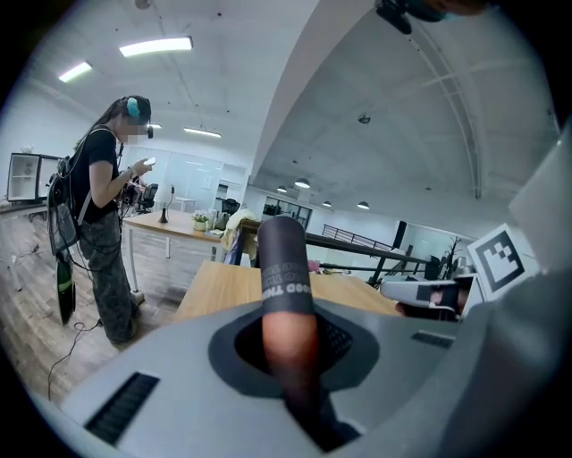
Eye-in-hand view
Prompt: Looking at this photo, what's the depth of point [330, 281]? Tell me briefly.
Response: The camera depth at point [330, 281] is 0.85 m.

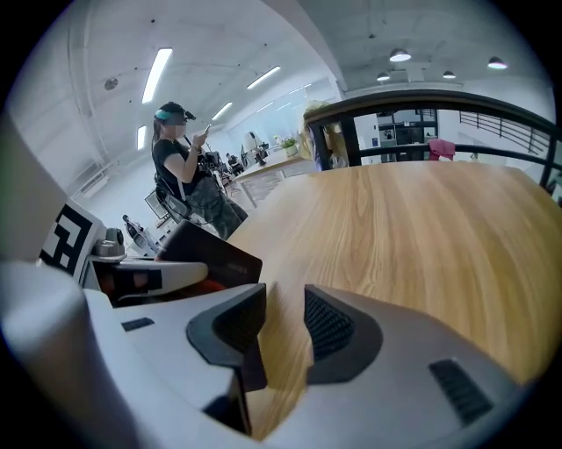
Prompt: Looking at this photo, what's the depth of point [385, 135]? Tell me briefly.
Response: The camera depth at point [385, 135] is 4.29 m.

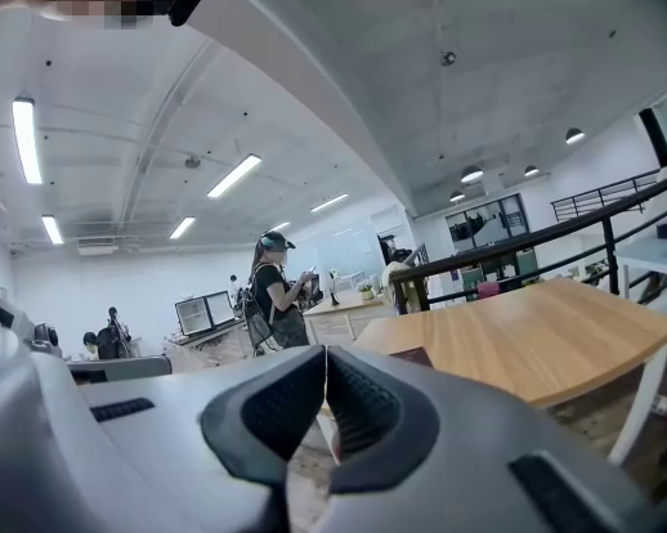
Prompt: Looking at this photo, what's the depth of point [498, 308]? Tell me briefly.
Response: The camera depth at point [498, 308] is 0.75 m.

